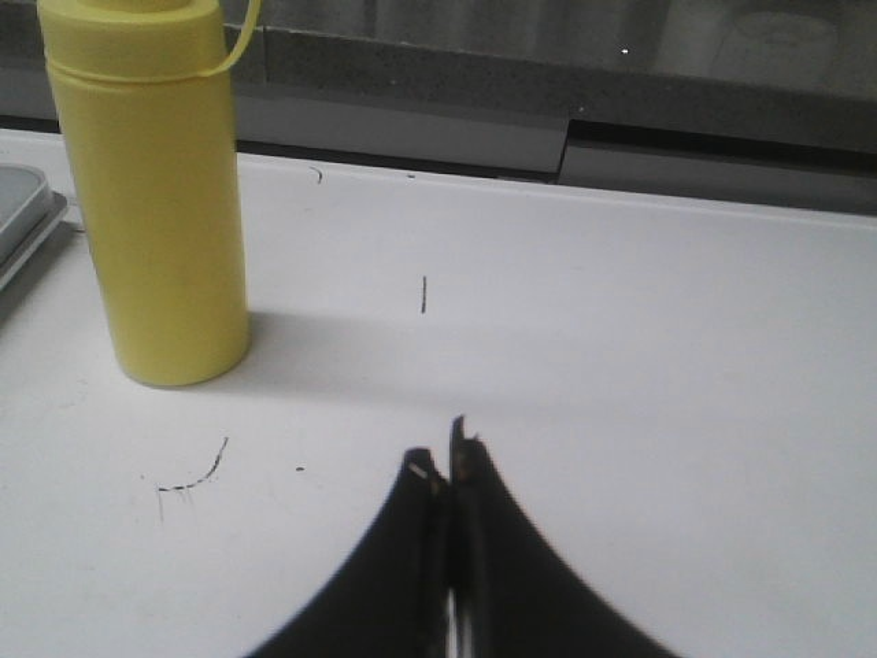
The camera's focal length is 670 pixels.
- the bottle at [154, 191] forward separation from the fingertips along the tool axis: 0.154 metres.
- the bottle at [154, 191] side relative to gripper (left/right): Left.
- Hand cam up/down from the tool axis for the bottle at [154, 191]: Up.
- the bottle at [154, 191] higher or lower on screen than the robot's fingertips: Higher.
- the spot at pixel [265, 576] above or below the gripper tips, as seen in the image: Below.
